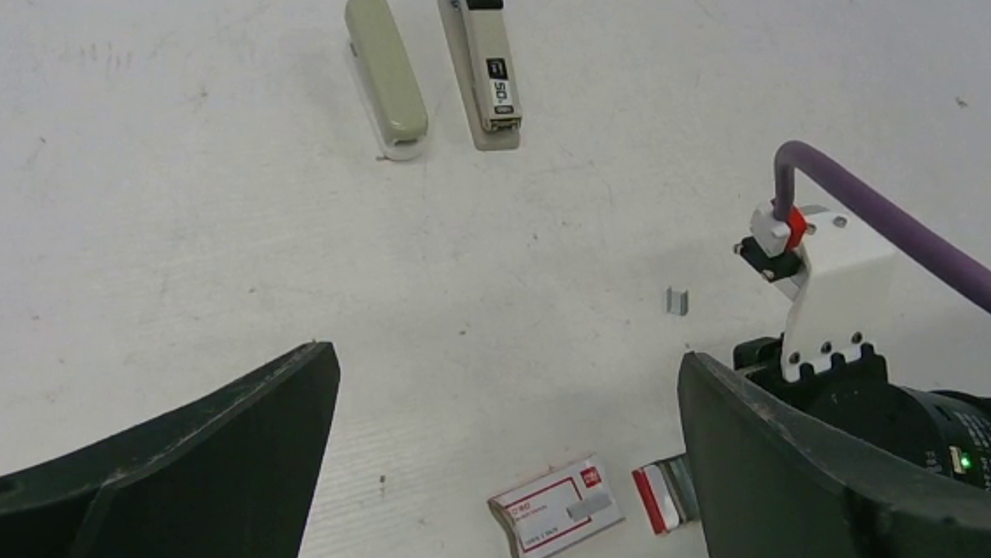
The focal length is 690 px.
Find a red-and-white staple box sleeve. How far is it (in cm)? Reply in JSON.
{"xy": [558, 511], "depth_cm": 37.8}
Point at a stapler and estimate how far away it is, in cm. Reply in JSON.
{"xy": [484, 41], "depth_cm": 46.3}
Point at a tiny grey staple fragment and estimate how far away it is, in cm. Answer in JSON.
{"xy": [679, 300], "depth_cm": 46.6}
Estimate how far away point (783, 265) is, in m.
0.301
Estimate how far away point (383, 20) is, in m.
0.448
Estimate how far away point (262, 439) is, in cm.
11.1
